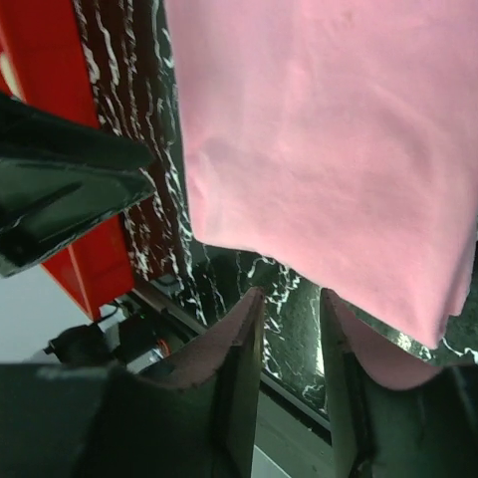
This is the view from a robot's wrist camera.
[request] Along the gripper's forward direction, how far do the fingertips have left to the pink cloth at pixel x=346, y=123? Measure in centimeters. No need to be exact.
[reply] Around 9 cm
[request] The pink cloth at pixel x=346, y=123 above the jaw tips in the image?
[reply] Yes
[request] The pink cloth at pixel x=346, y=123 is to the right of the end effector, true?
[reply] Yes
